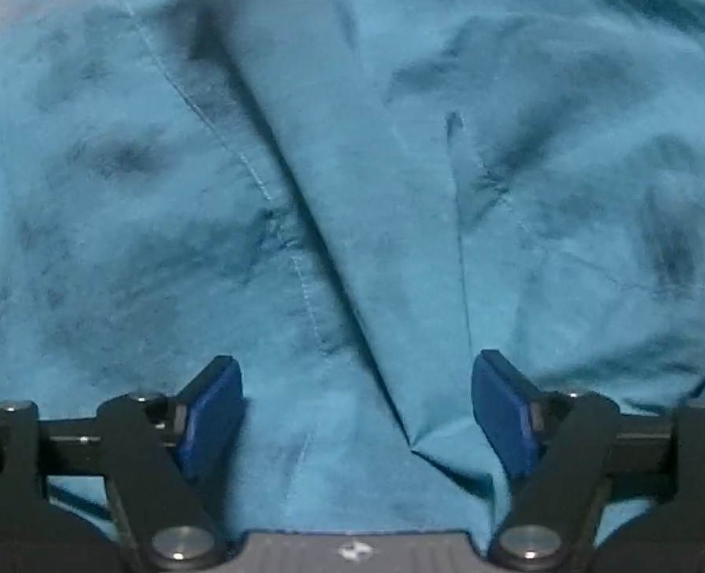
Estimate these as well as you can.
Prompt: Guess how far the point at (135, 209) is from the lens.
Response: 0.185 metres

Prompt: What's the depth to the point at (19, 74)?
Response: 0.214 metres

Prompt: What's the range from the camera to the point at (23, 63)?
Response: 0.217 metres

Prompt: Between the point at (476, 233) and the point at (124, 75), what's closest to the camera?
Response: the point at (476, 233)

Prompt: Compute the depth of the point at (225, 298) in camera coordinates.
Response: 0.179 metres

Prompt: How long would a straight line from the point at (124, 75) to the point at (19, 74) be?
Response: 0.053 metres

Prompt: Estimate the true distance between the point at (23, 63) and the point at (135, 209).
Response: 0.106 metres

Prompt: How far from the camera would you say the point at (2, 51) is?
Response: 0.224 metres

